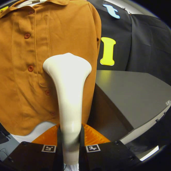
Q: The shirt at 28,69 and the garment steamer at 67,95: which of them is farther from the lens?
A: Probably the shirt.
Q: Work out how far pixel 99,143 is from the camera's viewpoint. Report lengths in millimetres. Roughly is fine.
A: I'd estimate 76 mm.
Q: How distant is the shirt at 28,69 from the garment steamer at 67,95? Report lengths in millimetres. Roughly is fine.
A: It comes to 125 mm.
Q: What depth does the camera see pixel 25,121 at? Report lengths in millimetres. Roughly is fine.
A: Looks like 195 mm.
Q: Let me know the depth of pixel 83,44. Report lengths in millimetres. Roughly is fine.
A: Depth: 181 mm.
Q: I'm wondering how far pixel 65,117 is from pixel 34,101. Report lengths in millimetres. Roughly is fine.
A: They're about 131 mm apart.
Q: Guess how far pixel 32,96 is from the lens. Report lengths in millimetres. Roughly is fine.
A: Maybe 182 mm.
